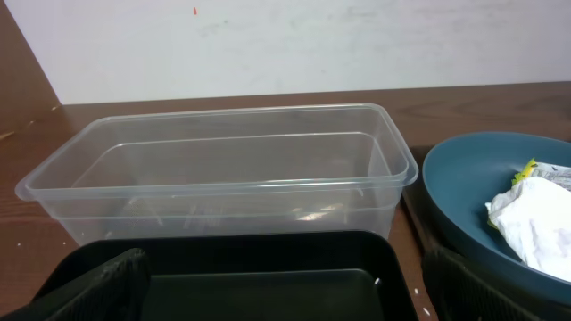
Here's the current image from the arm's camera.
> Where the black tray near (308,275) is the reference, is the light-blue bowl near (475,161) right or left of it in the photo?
right
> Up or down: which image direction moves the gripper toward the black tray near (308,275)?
down
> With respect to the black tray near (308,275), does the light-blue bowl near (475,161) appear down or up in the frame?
up
